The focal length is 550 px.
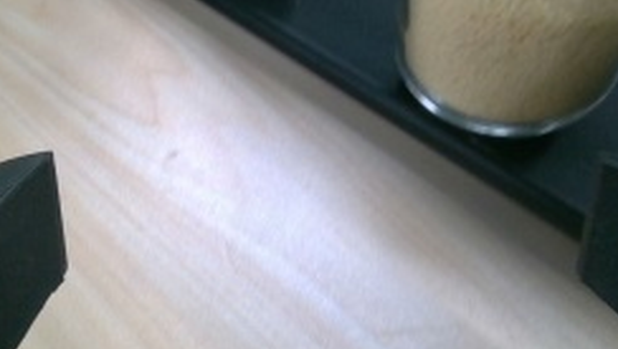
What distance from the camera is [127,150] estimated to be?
0.16 meters

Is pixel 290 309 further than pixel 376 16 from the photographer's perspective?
No

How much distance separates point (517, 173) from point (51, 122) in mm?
137

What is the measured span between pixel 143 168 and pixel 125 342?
4.9 centimetres

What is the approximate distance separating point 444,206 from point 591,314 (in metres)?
0.04

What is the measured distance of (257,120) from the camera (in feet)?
0.54

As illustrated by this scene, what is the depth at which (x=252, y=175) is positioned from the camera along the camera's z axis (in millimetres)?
155

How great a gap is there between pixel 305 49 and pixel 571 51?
0.07m

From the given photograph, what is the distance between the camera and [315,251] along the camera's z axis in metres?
0.14

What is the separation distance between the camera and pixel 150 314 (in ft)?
0.45

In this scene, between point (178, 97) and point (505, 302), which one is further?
point (178, 97)

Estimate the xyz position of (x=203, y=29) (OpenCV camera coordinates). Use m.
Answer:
(-0.035, -0.049, 0.181)

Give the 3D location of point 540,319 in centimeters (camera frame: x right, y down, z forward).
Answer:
(5.3, 3.3, 13.3)

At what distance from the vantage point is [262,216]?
0.15m

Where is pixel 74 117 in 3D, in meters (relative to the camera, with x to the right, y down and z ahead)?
(-0.074, -0.018, 0.168)

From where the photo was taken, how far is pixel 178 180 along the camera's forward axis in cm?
15.5

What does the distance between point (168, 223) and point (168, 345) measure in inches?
1.26

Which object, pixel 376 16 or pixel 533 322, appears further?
pixel 376 16

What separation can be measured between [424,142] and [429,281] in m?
0.04

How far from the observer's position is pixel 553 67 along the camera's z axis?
121 millimetres

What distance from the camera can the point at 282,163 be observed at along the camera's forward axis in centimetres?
15.6
